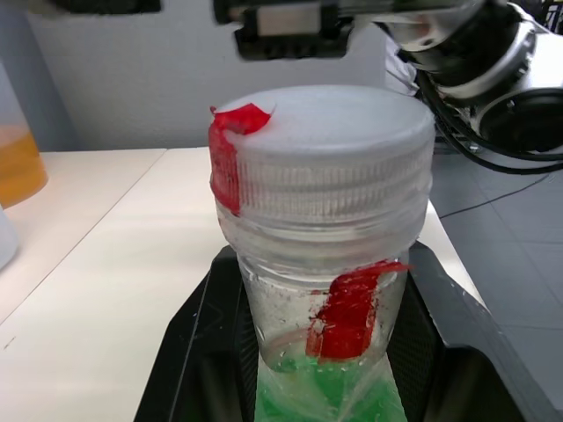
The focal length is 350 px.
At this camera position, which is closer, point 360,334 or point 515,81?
point 360,334

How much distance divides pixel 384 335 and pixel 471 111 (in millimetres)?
220

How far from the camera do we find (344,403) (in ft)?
0.243

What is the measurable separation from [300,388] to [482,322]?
0.124 feet

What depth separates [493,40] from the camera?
0.665ft

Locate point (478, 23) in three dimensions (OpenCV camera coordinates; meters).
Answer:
(0.114, -0.108, 0.199)

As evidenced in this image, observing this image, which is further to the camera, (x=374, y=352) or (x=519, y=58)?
(x=519, y=58)

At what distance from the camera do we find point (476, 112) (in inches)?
9.11

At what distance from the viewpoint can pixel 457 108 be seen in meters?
0.240

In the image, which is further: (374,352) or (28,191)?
(28,191)

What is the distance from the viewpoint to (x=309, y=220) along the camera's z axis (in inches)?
2.10

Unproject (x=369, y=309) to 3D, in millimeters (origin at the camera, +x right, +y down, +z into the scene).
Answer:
(16, 18, 61)

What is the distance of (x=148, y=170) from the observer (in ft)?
1.686

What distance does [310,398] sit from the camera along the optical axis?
7.3 cm

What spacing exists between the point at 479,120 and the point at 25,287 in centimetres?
40.0

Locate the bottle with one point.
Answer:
(321, 352)

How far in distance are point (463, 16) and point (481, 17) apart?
0.014m

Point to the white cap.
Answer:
(326, 155)

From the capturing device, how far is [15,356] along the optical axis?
0.249 metres
